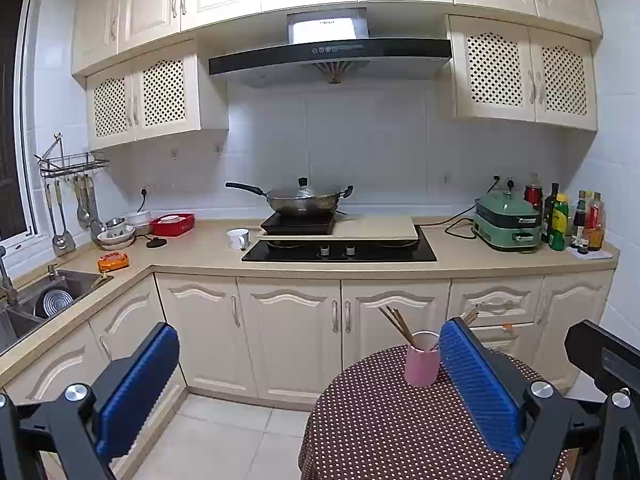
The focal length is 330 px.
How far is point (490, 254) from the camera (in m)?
1.157
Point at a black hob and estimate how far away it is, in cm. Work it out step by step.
Pixel: (287, 249)
Edge pixels: (252, 248), (428, 243)
Size in pixels = √((428 − 252)² + (248 − 243)²) = 176 px
Physical size ≈ 75.1 cm
Depth = focal length × physical size ÷ size in pixels = 330 × 75.1 ÷ 176 = 140.8 cm
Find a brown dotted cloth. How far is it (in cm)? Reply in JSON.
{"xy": [400, 472], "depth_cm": 44.6}
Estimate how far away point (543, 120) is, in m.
1.069
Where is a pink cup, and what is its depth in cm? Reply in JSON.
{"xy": [423, 359], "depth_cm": 63.8}
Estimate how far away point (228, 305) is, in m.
1.278
